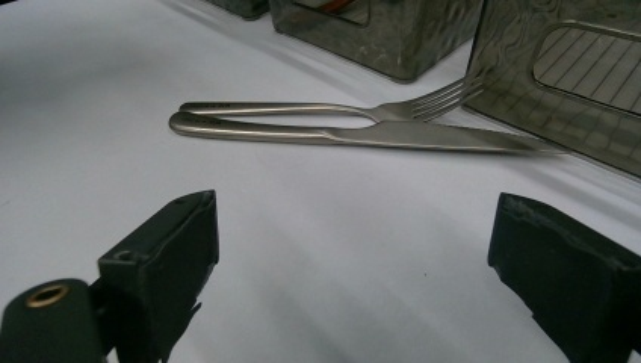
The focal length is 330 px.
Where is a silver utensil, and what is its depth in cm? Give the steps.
Location: (410, 133)
Edge pixels: (169, 123), (539, 141)
Apparent size = sqrt((539 - 169)^2 + (141 - 123)^2) = 370 px
True size ≈ 21.7 cm
Distance from the camera = focal length * true size / apparent size = 330 * 21.7 / 370 = 19.4 cm
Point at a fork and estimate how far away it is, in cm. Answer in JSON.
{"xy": [421, 109], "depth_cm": 19.9}
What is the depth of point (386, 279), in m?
0.13
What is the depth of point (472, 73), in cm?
18.7
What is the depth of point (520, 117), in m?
0.18
